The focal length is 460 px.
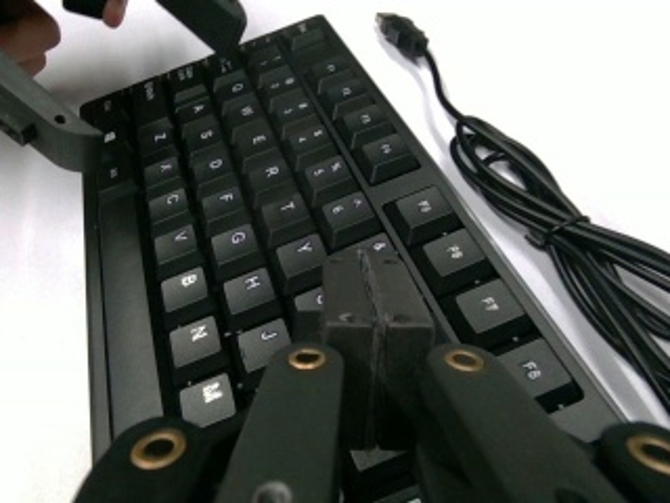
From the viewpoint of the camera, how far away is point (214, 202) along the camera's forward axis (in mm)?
161

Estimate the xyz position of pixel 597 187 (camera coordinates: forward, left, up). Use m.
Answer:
(0.169, -0.095, 0.023)

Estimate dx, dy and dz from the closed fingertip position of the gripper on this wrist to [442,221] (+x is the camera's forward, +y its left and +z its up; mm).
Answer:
(29, -29, 16)

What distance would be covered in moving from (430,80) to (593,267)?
0.12 metres

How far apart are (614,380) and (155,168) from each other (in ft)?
0.56

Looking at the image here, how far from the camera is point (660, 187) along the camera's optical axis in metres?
0.17

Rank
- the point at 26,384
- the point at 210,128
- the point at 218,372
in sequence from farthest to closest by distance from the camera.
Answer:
1. the point at 210,128
2. the point at 26,384
3. the point at 218,372

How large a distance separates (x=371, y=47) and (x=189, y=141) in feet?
0.37

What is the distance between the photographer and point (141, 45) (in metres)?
0.26

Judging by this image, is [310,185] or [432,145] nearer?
[310,185]

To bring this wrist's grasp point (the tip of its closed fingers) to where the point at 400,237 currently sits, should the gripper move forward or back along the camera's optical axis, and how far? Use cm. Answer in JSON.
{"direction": "forward", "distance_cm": 3.2}

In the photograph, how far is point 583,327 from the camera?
140 millimetres

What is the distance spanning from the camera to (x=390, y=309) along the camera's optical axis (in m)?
0.08

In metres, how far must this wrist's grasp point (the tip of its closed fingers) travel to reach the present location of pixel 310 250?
0.03

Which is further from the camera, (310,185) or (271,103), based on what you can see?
(271,103)

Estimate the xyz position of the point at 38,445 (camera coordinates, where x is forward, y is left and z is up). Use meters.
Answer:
(0.135, 0.091, -0.060)

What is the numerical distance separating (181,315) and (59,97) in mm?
183

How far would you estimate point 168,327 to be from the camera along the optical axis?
0.14 m

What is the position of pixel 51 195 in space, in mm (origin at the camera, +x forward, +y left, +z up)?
(200, 129, 25)

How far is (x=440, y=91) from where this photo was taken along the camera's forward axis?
0.19 m

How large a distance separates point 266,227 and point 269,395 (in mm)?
95

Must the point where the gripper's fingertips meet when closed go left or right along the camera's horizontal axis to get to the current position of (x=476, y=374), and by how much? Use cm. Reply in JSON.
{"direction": "right", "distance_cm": 1.7}

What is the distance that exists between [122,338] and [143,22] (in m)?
0.23

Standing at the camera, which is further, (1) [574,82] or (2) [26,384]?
(1) [574,82]

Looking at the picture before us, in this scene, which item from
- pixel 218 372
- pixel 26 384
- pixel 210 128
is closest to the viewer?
pixel 218 372

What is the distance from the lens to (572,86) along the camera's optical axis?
20.2 centimetres

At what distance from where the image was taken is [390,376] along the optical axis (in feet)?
0.25
